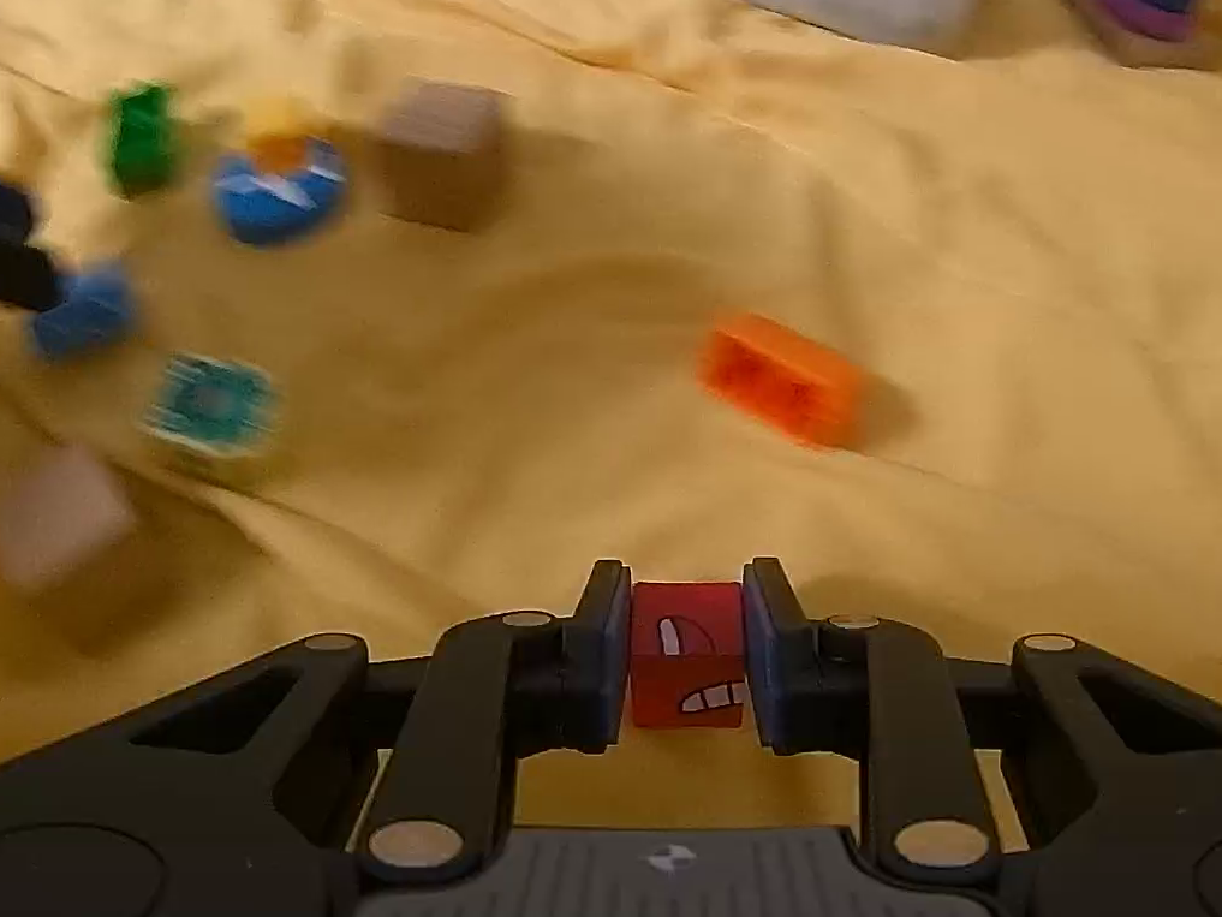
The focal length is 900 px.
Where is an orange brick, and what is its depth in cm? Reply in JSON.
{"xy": [784, 381], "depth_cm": 19.5}
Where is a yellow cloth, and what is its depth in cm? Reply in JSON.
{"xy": [995, 237], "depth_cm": 24.1}
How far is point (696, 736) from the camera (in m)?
0.159
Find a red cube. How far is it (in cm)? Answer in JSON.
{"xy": [685, 656], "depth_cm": 12.4}
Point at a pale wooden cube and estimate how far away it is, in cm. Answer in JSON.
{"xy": [53, 522], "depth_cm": 14.5}
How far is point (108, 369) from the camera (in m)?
0.196
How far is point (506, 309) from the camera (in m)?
0.217
